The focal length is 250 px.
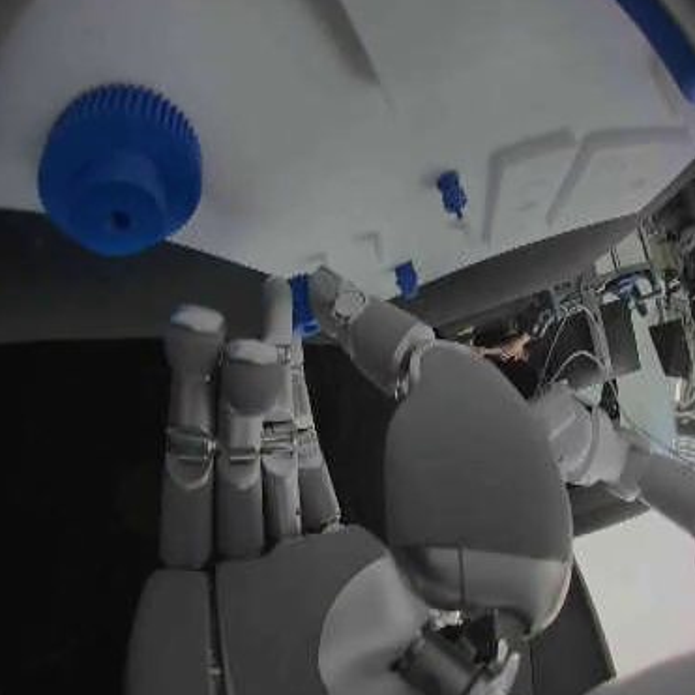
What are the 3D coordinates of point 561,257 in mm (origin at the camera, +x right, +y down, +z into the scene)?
(341, -125, 316)

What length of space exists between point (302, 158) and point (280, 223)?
4.2cm

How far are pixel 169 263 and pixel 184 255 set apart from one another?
12 mm

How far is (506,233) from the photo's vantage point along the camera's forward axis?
0.199 meters

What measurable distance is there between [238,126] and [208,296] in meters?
0.141

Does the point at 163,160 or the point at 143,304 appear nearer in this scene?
the point at 163,160

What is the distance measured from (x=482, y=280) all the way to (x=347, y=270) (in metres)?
0.261

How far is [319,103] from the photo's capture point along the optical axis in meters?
0.076

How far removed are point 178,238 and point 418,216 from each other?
0.148m

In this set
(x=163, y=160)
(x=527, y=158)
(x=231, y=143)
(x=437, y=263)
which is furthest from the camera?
(x=437, y=263)

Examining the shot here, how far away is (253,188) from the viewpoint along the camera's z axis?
104 millimetres

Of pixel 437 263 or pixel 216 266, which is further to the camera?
pixel 437 263

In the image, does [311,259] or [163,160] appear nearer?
[163,160]

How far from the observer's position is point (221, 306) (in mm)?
211

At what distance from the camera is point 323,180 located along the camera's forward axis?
11.4cm

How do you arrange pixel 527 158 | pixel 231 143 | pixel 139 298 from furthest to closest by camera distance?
1. pixel 139 298
2. pixel 527 158
3. pixel 231 143

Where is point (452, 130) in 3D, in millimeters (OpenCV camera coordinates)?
(48, -81, 96)

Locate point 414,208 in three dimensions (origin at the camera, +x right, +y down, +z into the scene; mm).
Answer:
(43, -72, 153)

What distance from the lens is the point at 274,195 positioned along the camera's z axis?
11.3 centimetres

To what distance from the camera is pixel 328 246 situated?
6.75 inches

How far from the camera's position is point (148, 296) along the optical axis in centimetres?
15.4

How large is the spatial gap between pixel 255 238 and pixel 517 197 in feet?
0.567

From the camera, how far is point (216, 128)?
71 millimetres
